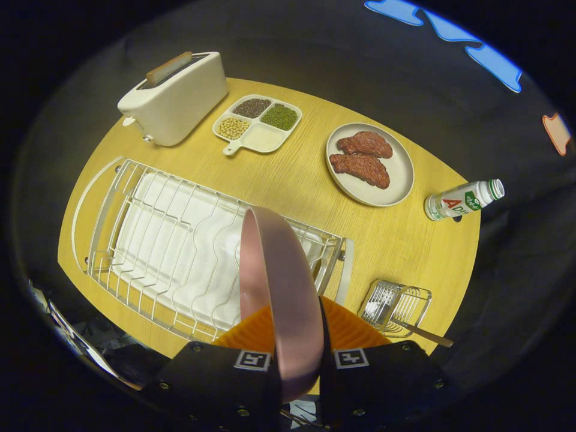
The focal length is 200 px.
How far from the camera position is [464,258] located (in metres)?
0.354

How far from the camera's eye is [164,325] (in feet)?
0.802

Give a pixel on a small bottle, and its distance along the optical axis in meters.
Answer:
(462,201), 0.256 meters

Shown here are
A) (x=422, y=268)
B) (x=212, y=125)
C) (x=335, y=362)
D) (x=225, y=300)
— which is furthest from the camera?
(x=212, y=125)

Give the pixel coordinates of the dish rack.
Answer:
[165, 252]

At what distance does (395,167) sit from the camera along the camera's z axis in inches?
14.86

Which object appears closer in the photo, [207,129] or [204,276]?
[204,276]

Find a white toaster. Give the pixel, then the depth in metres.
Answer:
(174, 99), 0.237 metres

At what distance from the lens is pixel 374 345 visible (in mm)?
68

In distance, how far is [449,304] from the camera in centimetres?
31.2

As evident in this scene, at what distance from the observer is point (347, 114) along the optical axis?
414 millimetres

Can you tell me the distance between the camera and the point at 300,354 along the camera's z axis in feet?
0.214

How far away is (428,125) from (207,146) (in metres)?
0.526

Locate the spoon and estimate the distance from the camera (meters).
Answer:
[420, 331], 0.190 meters

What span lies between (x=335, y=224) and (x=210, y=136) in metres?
0.327

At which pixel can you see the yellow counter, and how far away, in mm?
(297,185), 349 mm

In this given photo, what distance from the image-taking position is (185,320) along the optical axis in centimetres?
25.8

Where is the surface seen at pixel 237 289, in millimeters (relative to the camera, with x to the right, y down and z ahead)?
(-82, 133, 288)

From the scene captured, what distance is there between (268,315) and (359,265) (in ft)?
0.833

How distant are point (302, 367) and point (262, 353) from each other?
19 millimetres

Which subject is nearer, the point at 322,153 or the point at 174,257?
the point at 174,257

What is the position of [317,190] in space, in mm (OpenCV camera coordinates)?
(53, -53, 351)

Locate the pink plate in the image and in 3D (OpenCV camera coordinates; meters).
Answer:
(279,288), at (-0.004, 0.040, 0.089)
